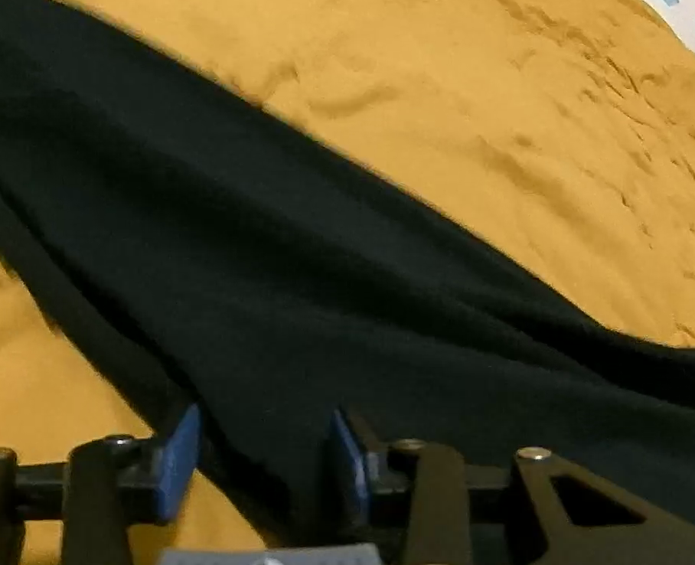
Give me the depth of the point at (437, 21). 71.0 cm.
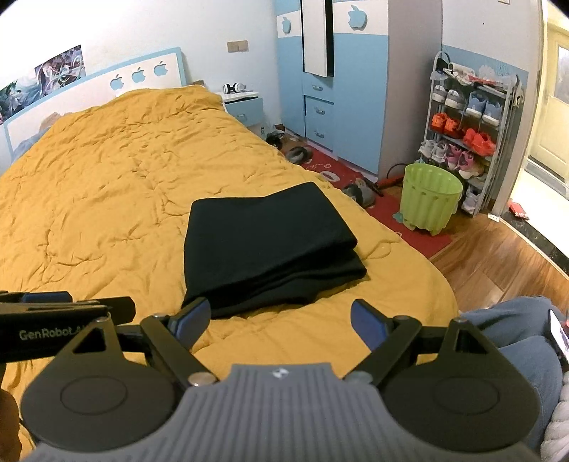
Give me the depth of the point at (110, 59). 131.5 cm.
